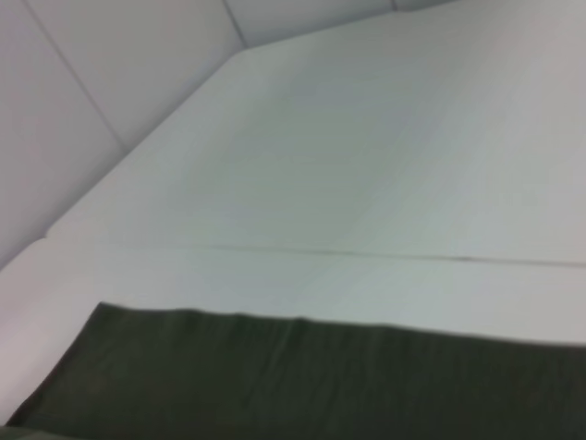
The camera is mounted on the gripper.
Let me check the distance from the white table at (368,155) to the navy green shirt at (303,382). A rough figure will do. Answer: 31 cm
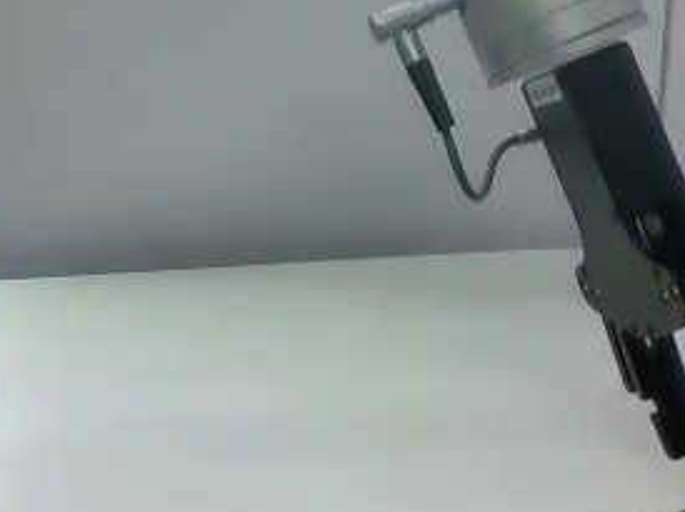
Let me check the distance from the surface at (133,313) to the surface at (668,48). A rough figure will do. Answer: 34 cm
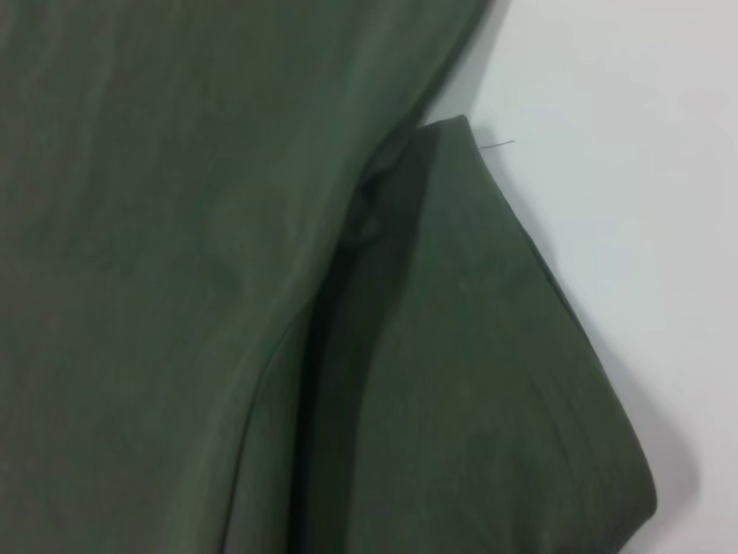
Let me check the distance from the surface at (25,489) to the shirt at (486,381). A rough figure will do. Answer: 15 cm
